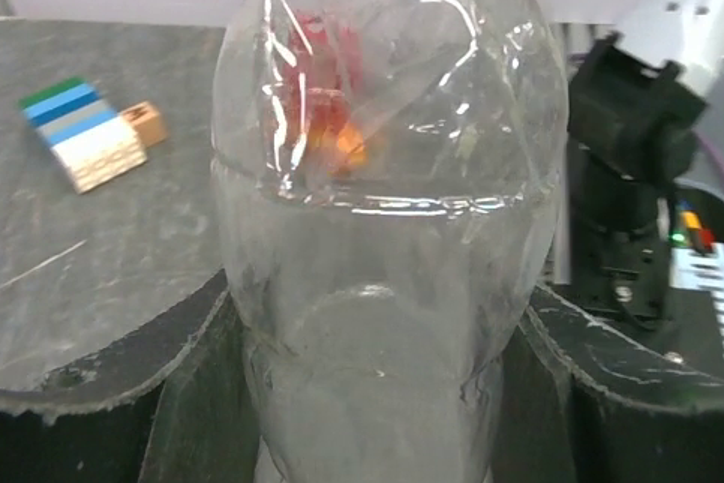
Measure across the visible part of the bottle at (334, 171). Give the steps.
True size ~ 4.9 cm
Endpoints: (213, 171), (558, 171)
Size in pixels = 558 - 213 = 345 px
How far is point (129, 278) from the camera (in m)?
0.496
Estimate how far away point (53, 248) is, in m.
0.522
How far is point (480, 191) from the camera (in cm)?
8.4
